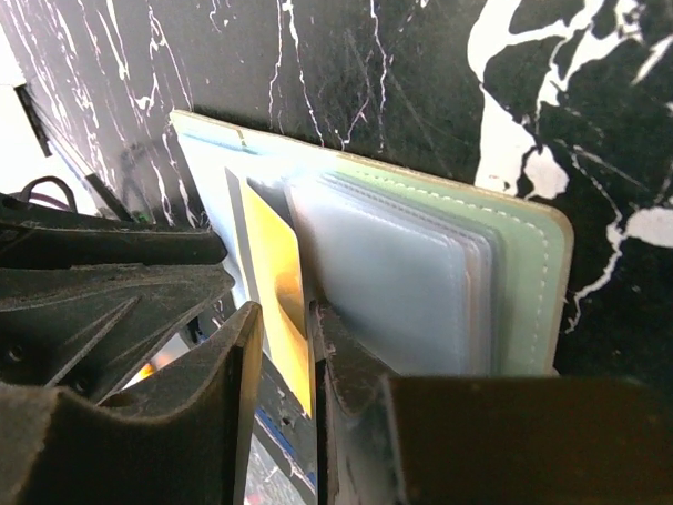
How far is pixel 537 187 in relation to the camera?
0.273 ft

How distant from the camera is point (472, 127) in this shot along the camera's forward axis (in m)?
0.09

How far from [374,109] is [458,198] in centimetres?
2.8

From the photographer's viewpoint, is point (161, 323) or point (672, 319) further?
point (161, 323)

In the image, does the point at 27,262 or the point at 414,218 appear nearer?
the point at 414,218

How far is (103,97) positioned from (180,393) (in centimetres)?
26.1

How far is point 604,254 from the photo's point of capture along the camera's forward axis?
79 millimetres

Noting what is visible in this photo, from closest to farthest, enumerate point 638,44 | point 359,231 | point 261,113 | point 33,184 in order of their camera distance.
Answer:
point 638,44
point 359,231
point 261,113
point 33,184

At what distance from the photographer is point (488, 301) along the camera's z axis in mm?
95

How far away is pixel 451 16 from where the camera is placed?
8.1 cm

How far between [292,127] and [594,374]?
93 mm

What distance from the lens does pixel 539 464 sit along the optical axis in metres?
0.03

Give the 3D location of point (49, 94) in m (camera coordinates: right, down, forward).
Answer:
(-0.266, -0.146, 0.427)

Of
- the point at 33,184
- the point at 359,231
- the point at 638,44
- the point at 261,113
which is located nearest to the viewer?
the point at 638,44

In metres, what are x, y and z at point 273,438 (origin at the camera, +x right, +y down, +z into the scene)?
(-0.043, 0.124, 0.318)

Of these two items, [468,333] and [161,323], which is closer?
[468,333]

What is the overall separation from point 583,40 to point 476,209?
0.108ft

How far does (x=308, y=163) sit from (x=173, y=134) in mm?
111

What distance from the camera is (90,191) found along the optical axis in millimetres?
453

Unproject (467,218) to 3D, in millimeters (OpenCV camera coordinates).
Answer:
(25, -7, 93)

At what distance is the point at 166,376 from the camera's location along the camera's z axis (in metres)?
0.08

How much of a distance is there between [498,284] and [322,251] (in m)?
0.05

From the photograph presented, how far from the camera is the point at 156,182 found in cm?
27.0
